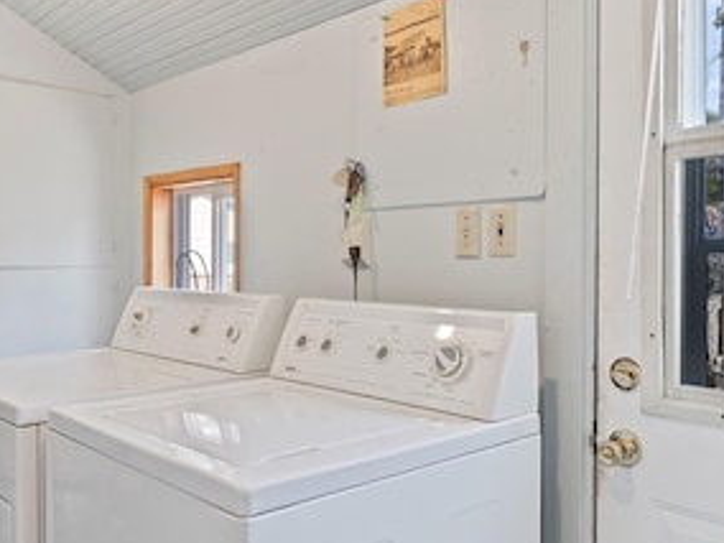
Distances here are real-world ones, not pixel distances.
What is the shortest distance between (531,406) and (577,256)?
13.1 inches

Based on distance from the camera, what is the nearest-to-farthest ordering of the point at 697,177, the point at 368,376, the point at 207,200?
1. the point at 697,177
2. the point at 368,376
3. the point at 207,200

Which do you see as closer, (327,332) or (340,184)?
(327,332)

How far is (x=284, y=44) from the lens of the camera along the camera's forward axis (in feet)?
7.85

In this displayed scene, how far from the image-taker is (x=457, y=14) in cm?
183

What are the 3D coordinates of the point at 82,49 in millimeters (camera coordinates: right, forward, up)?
(-1166, 3107, 935)

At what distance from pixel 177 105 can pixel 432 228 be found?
4.91ft

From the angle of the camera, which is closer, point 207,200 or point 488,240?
point 488,240

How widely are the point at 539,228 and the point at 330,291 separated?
2.54 ft

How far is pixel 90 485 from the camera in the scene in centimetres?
138

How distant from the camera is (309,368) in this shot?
1812mm

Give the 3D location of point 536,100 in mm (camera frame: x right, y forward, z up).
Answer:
(399, 1651, 389)

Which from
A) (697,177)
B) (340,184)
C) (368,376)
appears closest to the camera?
(697,177)

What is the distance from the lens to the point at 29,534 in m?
1.55

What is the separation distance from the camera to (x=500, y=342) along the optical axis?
1466 mm

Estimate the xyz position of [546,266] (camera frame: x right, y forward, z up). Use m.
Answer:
(0.41, 1.63, 0.01)

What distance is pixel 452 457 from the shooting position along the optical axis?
132 cm

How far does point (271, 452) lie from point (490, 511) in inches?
18.0

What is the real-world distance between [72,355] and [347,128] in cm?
109

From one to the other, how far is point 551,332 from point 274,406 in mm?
623

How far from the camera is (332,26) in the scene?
2199 mm

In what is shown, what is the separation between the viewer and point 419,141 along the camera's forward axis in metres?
1.94

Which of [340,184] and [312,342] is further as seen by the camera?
[340,184]
